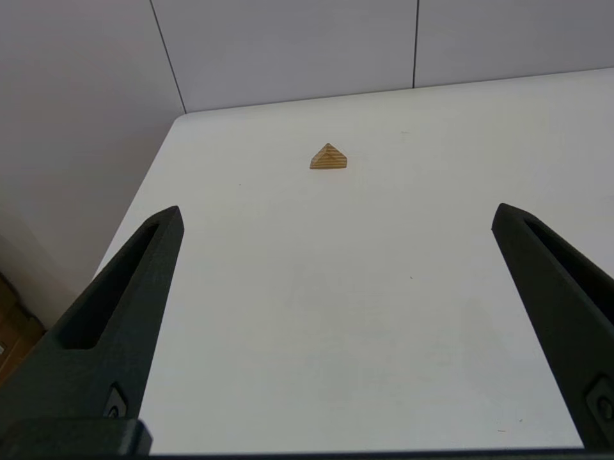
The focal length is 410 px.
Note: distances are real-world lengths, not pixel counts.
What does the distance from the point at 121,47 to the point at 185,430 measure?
61.0 cm

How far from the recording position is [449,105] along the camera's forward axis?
0.640 metres

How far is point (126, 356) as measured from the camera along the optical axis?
7.9 centimetres

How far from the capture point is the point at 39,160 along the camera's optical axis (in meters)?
0.800

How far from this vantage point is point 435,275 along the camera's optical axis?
38.4 cm

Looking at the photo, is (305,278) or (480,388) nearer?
(480,388)

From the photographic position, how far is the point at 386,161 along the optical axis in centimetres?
53.8

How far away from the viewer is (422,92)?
68.2cm

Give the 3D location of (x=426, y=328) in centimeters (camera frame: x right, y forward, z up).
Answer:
(10.0, 34.2, -8.2)

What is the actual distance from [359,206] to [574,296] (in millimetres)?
393

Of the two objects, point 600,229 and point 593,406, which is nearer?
point 593,406

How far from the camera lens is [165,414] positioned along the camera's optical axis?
31.0 centimetres

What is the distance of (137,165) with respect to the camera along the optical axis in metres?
0.808

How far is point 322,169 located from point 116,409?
0.483 m

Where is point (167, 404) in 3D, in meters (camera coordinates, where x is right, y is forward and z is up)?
(-0.107, 0.316, -0.134)

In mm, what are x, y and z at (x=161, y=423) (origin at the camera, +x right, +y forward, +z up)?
(-108, 304, -144)

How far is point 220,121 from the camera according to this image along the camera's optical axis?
2.223 feet

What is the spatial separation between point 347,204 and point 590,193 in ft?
0.880

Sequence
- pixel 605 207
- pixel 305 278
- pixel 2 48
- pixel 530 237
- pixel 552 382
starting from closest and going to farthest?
pixel 530 237 → pixel 552 382 → pixel 305 278 → pixel 605 207 → pixel 2 48

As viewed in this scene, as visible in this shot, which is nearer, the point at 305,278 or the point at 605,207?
the point at 305,278

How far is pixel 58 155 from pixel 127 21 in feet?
1.011

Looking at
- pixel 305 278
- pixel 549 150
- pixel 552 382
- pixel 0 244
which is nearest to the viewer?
pixel 552 382

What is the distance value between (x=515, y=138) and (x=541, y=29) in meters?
0.233
